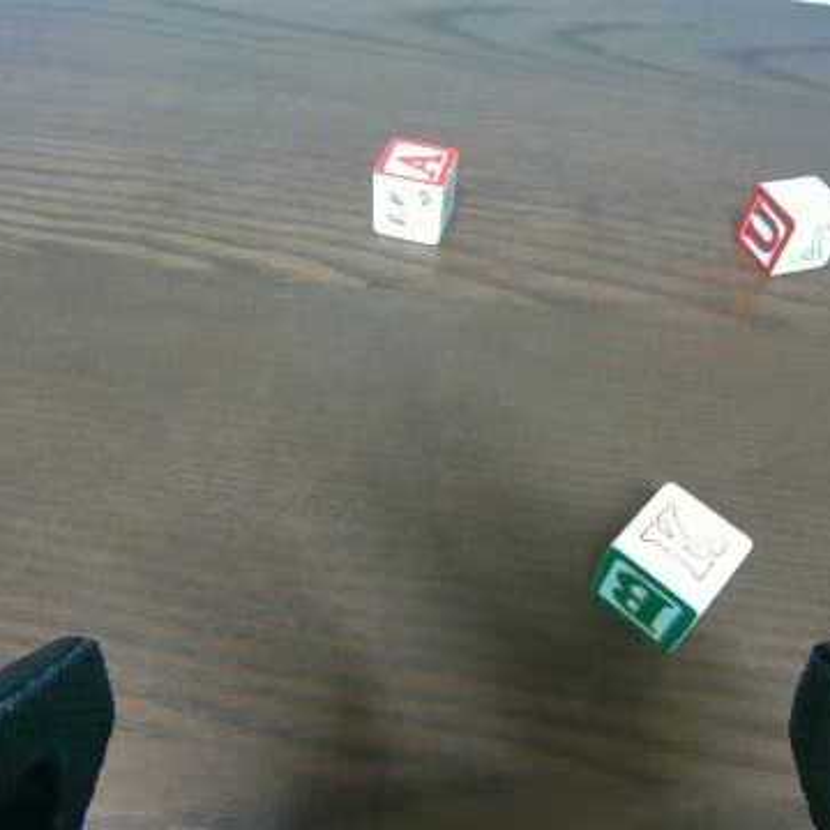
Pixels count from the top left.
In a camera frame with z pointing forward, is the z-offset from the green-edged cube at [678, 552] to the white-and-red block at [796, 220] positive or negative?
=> positive
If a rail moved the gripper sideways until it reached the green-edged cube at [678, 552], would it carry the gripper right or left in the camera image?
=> right
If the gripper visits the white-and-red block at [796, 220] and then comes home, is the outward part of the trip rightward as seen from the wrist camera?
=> yes
